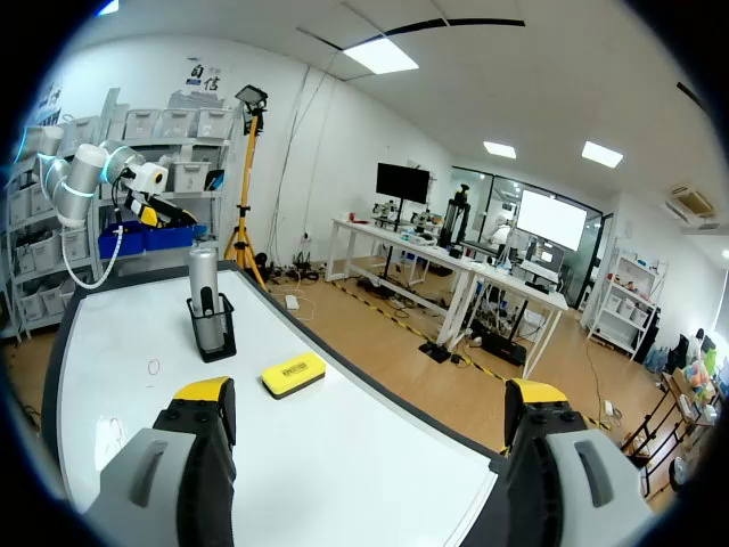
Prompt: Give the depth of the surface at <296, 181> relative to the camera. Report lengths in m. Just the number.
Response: 2.62

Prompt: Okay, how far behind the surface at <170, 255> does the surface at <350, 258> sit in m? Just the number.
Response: 1.46

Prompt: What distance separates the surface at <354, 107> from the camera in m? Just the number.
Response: 2.76

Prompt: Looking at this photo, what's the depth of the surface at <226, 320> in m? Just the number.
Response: 0.35

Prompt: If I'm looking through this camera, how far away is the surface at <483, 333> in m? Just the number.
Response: 2.22

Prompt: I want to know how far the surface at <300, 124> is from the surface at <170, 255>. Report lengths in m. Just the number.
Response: 2.01

